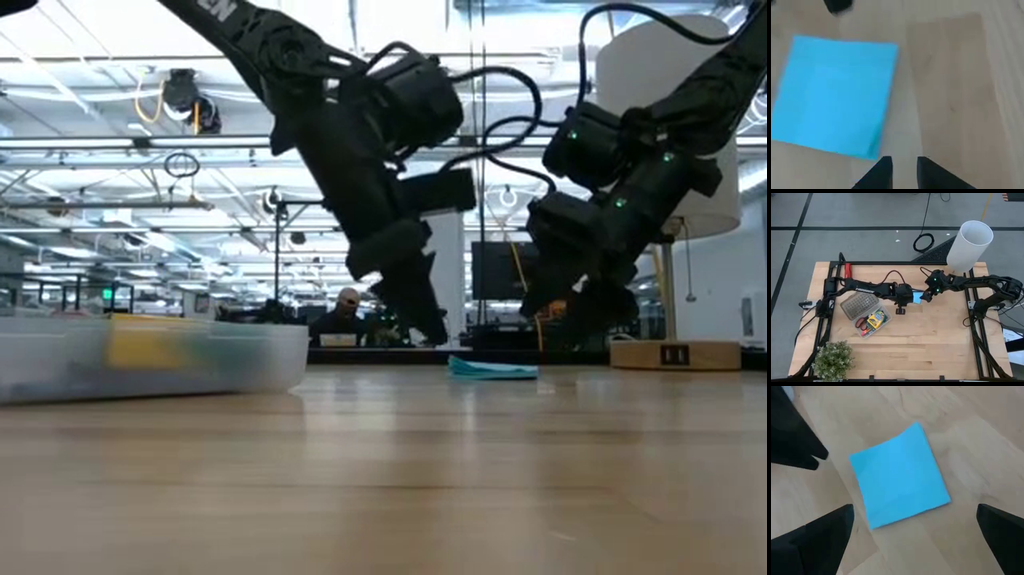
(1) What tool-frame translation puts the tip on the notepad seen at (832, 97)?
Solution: Left: 0.043m; up: 0.024m; forward: 0.047m
